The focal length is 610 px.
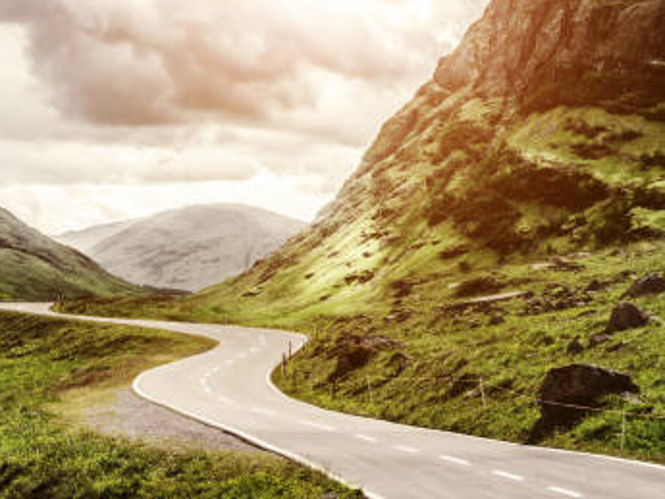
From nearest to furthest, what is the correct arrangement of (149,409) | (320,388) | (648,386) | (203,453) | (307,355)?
(203,453) < (648,386) < (149,409) < (320,388) < (307,355)

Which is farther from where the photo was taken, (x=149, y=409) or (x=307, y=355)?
(x=307, y=355)

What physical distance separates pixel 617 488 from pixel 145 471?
1304cm

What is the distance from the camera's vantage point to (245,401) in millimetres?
33021

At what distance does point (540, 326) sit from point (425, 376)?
36.8 feet

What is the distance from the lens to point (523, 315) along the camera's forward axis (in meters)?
47.8

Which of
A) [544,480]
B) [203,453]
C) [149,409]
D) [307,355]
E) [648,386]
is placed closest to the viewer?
[544,480]

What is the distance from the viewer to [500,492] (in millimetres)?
14437

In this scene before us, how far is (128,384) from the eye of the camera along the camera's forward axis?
3932cm

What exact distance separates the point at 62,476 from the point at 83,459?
1015 millimetres

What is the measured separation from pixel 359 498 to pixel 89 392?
28494 millimetres

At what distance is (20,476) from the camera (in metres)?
19.6

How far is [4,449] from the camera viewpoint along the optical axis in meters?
21.9

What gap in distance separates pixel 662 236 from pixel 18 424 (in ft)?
252

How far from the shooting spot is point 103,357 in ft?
175

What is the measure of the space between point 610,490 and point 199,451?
39.4 ft

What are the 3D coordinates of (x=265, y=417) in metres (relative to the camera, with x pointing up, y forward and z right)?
(-7.69, 28.14, -3.05)

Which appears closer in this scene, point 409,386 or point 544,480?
point 544,480

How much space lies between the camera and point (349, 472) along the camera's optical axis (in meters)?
17.1

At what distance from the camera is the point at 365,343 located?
1628 inches

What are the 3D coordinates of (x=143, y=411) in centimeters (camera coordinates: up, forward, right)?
(-751, 2873, -870)

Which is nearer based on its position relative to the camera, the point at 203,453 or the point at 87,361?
the point at 203,453

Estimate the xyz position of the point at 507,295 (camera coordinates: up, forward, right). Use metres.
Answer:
(-4.66, 60.13, 17.59)
